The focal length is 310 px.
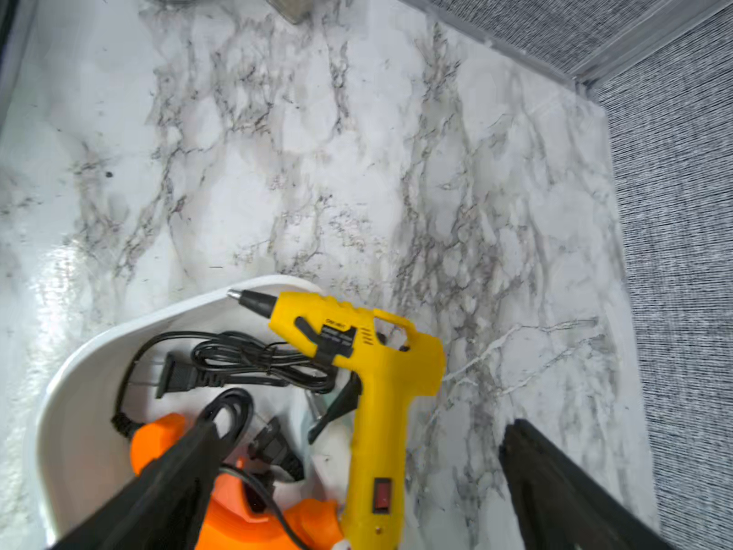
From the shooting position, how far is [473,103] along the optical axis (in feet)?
1.309

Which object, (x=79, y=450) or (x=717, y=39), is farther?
(x=717, y=39)

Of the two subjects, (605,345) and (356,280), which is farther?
(605,345)

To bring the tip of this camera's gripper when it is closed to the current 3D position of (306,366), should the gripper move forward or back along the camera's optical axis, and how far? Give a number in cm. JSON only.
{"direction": "forward", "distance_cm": 12.3}

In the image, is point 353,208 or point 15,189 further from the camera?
point 353,208

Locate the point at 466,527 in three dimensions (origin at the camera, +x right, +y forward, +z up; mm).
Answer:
(95, 301, -224)

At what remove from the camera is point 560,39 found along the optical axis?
456 mm

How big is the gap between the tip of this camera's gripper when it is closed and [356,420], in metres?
0.071

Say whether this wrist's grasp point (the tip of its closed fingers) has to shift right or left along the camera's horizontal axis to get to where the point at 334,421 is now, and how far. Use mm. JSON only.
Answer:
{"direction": "left", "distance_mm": 20}

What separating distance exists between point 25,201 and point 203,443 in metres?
0.222

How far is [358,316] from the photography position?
170mm

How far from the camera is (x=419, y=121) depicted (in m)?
0.353

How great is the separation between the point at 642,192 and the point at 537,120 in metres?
0.201

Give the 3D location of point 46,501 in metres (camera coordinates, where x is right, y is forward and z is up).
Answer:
(-0.147, 0.141, -0.097)

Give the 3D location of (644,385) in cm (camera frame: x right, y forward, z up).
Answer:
(40.9, 46.3, -15.1)

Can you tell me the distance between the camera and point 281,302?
17.0 centimetres

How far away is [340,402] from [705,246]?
1.773ft

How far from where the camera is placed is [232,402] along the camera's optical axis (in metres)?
0.214

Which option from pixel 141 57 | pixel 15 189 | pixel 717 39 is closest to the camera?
pixel 15 189

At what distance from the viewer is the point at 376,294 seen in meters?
0.296

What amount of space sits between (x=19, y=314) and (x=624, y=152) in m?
0.743

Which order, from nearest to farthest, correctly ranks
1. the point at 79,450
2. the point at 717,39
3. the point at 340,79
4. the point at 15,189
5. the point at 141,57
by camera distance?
the point at 79,450
the point at 15,189
the point at 141,57
the point at 340,79
the point at 717,39

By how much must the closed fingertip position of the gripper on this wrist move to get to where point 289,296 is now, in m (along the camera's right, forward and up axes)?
(-0.043, 0.076, 0.037)

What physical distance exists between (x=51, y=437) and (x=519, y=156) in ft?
1.673

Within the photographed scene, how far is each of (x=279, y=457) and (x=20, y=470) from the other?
0.478 feet

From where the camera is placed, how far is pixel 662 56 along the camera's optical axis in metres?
0.465

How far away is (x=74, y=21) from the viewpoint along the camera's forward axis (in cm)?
22.0
